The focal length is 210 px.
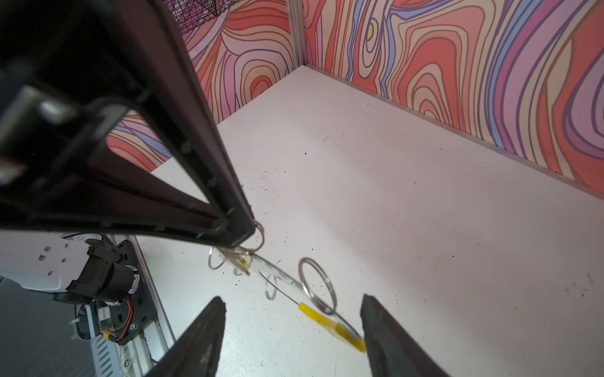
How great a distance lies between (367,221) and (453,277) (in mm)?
158

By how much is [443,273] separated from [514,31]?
0.417m

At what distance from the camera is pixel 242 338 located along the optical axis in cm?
35.6

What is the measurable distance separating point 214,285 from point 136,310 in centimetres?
14.9

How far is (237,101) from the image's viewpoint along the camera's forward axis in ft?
2.408

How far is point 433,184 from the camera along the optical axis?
44.4 centimetres

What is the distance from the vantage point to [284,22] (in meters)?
0.696

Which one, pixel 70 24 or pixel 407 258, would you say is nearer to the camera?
pixel 70 24

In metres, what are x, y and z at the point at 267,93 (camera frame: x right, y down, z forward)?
(-0.078, -0.300, 0.718)

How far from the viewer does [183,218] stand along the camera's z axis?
8.1 centimetres

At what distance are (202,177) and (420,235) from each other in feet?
1.423

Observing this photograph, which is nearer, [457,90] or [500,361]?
[500,361]

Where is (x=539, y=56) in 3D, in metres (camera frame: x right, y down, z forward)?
(0.433, -0.214, 0.368)

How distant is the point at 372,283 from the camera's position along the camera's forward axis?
1.202ft

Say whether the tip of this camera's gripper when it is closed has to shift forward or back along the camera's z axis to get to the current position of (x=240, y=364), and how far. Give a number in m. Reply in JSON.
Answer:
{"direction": "forward", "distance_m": 0.243}

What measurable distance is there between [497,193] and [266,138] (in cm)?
52.9

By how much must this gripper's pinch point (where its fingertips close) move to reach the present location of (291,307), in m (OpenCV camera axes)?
(0.004, 0.145, 0.274)

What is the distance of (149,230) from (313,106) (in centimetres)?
62.9

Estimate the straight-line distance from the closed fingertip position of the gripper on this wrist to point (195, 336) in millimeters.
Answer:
39

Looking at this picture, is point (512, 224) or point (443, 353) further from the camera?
point (512, 224)

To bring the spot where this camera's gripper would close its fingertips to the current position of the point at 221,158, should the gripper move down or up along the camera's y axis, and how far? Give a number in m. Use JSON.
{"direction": "up", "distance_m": 0.060}

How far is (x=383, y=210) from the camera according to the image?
0.433 m

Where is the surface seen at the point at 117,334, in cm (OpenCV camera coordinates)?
(-30.8, 24.6, 37.8)

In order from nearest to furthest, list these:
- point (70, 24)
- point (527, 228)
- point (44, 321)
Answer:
1. point (70, 24)
2. point (527, 228)
3. point (44, 321)

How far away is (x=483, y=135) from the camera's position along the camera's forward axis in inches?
19.51

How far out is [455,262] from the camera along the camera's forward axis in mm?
362

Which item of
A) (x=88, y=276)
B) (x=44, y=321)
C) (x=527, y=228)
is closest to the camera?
(x=88, y=276)
